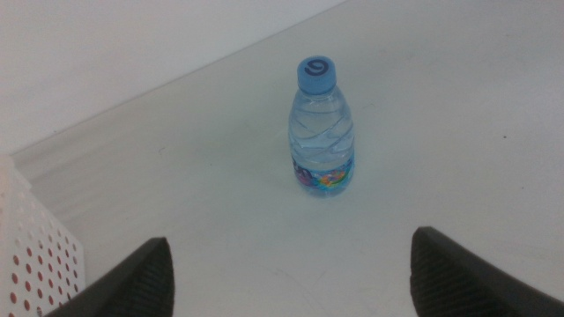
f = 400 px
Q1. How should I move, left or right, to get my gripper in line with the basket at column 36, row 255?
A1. Left

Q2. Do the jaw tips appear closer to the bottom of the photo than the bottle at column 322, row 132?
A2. Yes

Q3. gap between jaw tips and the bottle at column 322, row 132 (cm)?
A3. 26.1cm

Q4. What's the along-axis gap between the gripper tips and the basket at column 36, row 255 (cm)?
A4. 19.1cm

